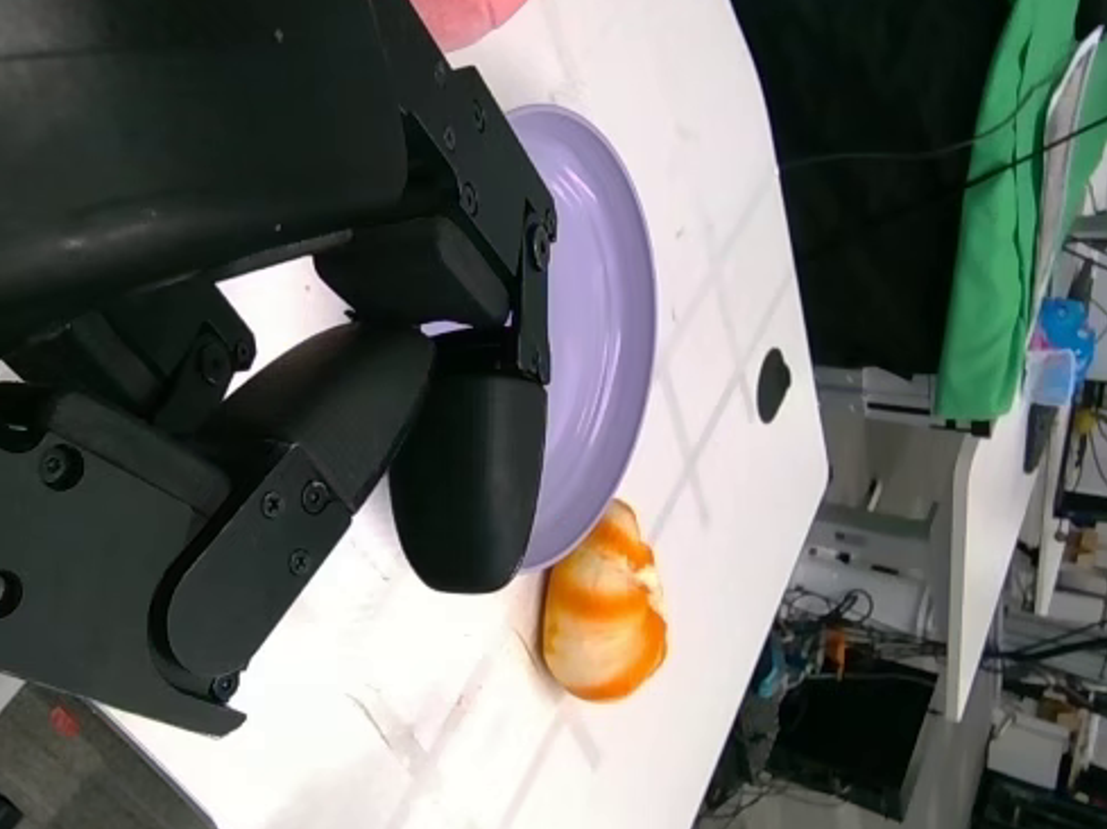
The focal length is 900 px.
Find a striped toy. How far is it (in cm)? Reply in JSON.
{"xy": [603, 612], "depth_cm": 46.3}
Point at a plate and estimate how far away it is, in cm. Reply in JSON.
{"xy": [603, 331], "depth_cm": 47.6}
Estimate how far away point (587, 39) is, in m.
0.442
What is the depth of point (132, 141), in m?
0.071
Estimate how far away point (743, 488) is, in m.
0.696
